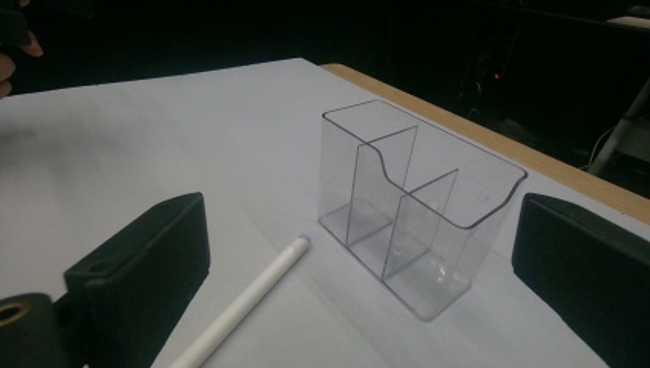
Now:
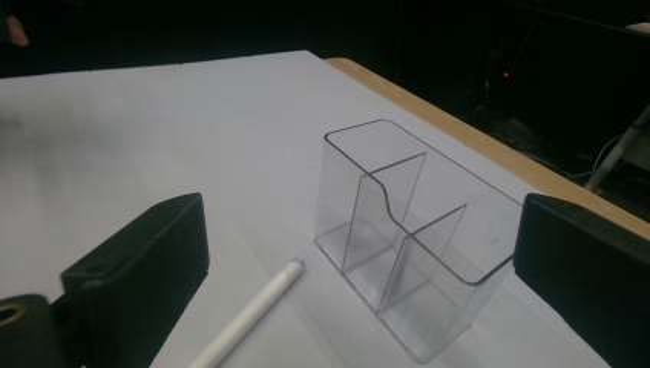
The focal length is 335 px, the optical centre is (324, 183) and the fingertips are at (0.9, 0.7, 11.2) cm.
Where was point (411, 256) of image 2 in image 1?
[410, 221]
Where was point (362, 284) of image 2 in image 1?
[366, 256]
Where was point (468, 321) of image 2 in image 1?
[467, 278]
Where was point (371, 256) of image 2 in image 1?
[373, 232]
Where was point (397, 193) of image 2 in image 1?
[394, 166]
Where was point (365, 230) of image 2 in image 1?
[366, 209]
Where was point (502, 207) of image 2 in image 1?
[491, 166]
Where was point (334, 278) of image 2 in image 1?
[339, 252]
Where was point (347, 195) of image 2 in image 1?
[346, 166]
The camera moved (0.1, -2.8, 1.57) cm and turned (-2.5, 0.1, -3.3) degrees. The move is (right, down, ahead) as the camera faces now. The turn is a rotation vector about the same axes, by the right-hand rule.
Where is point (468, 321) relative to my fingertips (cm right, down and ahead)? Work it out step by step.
In image 1: (467, 278)
Lens distortion: small
Corrected for the turn = (467, 278) rotated by (2.5, -0.1, 3.3) degrees = (459, 270)
Disparity in y = 270 − 321 = -51 px
Pixels from centre = 270 − 183 = 87 px
Depth = (focal length × move down − pixels from centre × move ahead) ÷ disparity = (335 × (-2.8) − 87 × 1.57) ÷ (-51) = (-938 − 136.59) ÷ (-51) = -1074.59 ÷ (-51) = 21.1 cm
Right of the camera = (x − centre x) × depth ÷ focal length = (468 − 324) × 21.1 ÷ 335 = 9.1 cm
Down from the camera = (y − centre y) × depth ÷ focal length = (321 − 183) × 21.1 ÷ 335 = 8.7 cm
From the fingertips = (right, down, depth) − fingertips = (9.1, 8.7, 21.1) − (0.9, 0.7, 11.2) = (8.2, 8.0, 9.9) cm
Between the fingers? no
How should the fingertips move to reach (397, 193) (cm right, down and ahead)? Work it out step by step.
In image 1: (394, 166)
Lens distortion: small
Corrected for the turn = (394, 166) rotated by (2.5, -0.1, 3.3) degrees = (395, 155)
Disparity in y = 155 − 193 = -38 px
Pixels from centre = 155 − 183 = -28 px
Depth = (focal length × move down − pixels from centre × move ahead) ÷ disparity = (335 × (-2.8) − (-28) × 1.57) ÷ (-38) = (-938 − (-43.96)) ÷ (-38) = -894.04 ÷ (-38) = 23.5 cm
Right of the camera = (x − centre x) × depth ÷ focal length = (397 − 324) × 23.5 ÷ 335 = 5.1 cm
Down from the camera = (y − centre y) × depth ÷ focal length = (193 − 183) × 23.5 ÷ 335 = 0.7 cm
From the fingertips = (right, down, depth) − fingertips = (5.1, 0.7, 23.5) − (0.9, 0.7, 11.2) = (4.2, 0.0, 12.3) cm
Between the fingers? no
